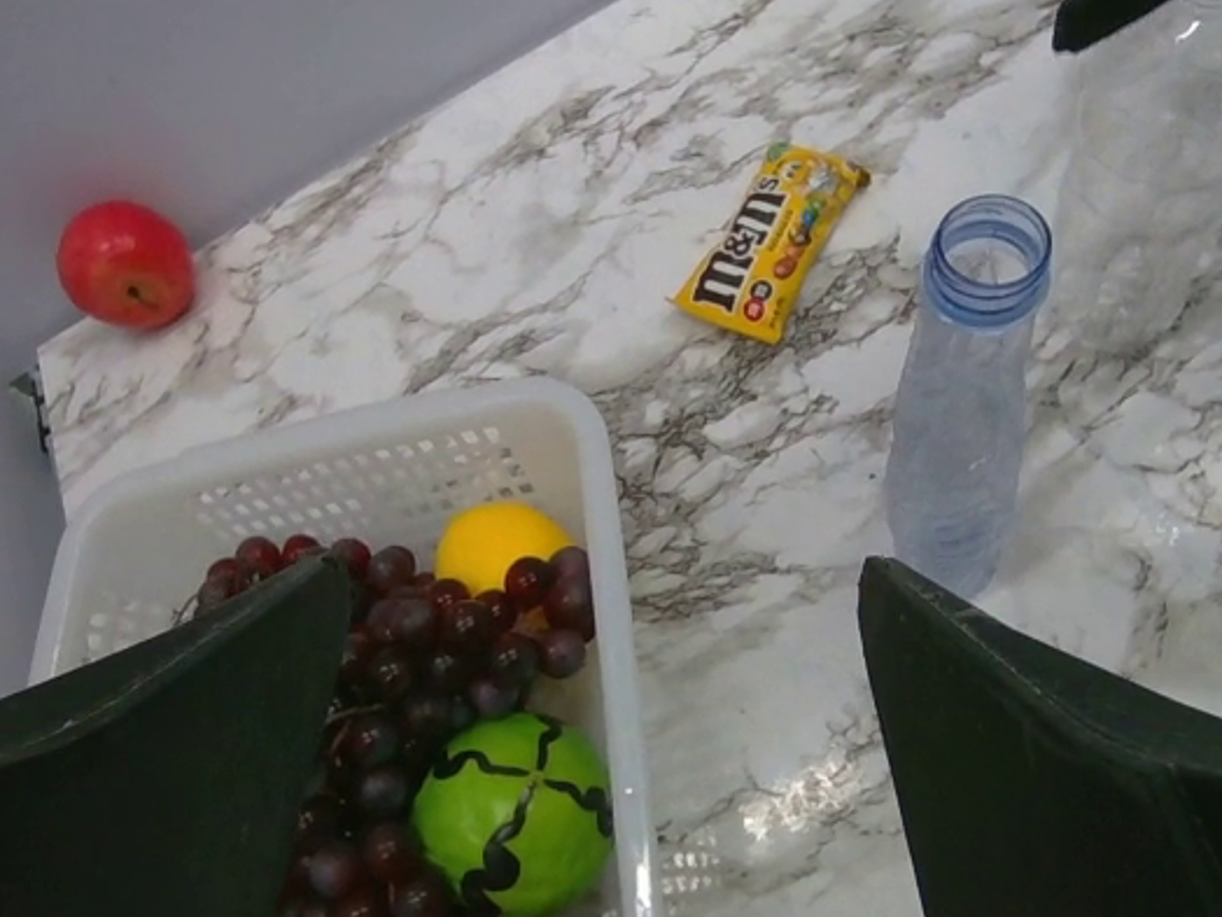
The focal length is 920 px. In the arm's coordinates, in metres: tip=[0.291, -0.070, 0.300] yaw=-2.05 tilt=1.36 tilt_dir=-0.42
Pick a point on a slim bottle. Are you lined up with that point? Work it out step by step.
Slim bottle: pixel (987, 267)
Going straight down, the gripper lands at: (791, 803)
Gap right in the image ~ 0.081 m
Gap up in the image ~ 0.100 m
Image right, in the arm's axes = (cos(yaw), sin(yaw)) = (cos(-2.05), sin(-2.05)) = (-0.461, -0.887)
Image up, in the arm's axes = (-sin(yaw), cos(yaw)) = (0.887, -0.461)
Move = gap right * image right + gap up * image up = 0.081 * (-0.461, -0.887) + 0.100 * (0.887, -0.461) = (0.051, -0.118) m
Goal = tip + move = (0.291, -0.070) + (0.051, -0.118) = (0.342, -0.188) m
Length of the move = sqrt(0.051**2 + (-0.118)**2) = 0.129 m
Lined up (within 0.02 m)? 0.129 >= 0.02, so no
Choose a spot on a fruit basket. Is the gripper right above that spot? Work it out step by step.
Fruit basket: pixel (381, 474)
Going straight down, the gripper lands at: (791, 803)
Gap right in the image ~ -0.169 m
Gap up in the image ~ 0.138 m
Image right, in the arm's axes = (cos(yaw), sin(yaw)) = (cos(-2.05), sin(-2.05)) = (-0.461, -0.887)
Image up, in the arm's axes = (-sin(yaw), cos(yaw)) = (0.887, -0.461)
Move = gap right * image right + gap up * image up = -0.169 * (-0.461, -0.887) + 0.138 * (0.887, -0.461) = (0.200, 0.086) m
Goal = tip + move = (0.291, -0.070) + (0.200, 0.086) = (0.491, 0.016) m
Length of the move = sqrt(0.200**2 + 0.086**2) = 0.218 m
Lined up (within 0.02 m)? 0.218 >= 0.02, so no
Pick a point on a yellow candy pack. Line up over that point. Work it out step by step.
Yellow candy pack: pixel (742, 288)
Going straight down, the gripper lands at: (791, 803)
Gap right in the image ~ -0.003 m
Gap up in the image ~ 0.255 m
Image right, in the arm's axes = (cos(yaw), sin(yaw)) = (cos(-2.05), sin(-2.05)) = (-0.461, -0.887)
Image up, in the arm's axes = (-sin(yaw), cos(yaw)) = (0.887, -0.461)
Move = gap right * image right + gap up * image up = -0.003 * (-0.461, -0.887) + 0.255 * (0.887, -0.461) = (0.228, -0.115) m
Goal = tip + move = (0.291, -0.070) + (0.228, -0.115) = (0.519, -0.185) m
Length of the move = sqrt(0.228**2 + (-0.115)**2) = 0.255 m
Already lined up (within 0.02 m)? 0.255 >= 0.02, so no
